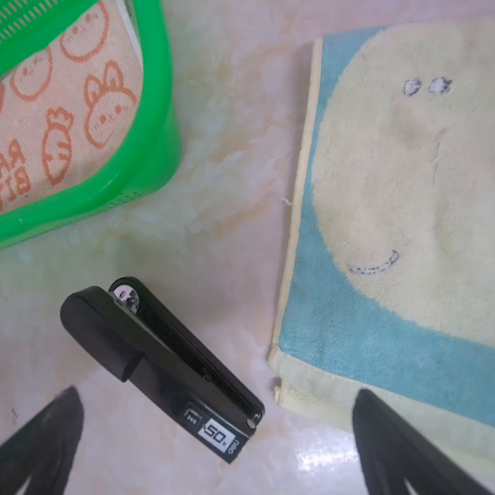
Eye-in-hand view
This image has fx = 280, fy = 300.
Prompt: Suppose the image is cut in two down the middle and only the right piece is saved. Is the part of the beige rabbit towel near column 22, row 128 in the saved piece?
1) no
2) yes
Response: 1

Prompt: Going by the picture, should the black stapler be shifted right or left to make it less off-centre?
1) right
2) left
Response: 1

Prompt: Assuming grippers parked at each side edge of the image and the closer one picks things up, will the right gripper pick up the beige rabbit towel near column 22, row 128?
1) no
2) yes
Response: 1

Prompt: If a spotlight crossed the photo starting at the left edge, would it light the black stapler after or before lighting the centre?
1) before
2) after
Response: 1

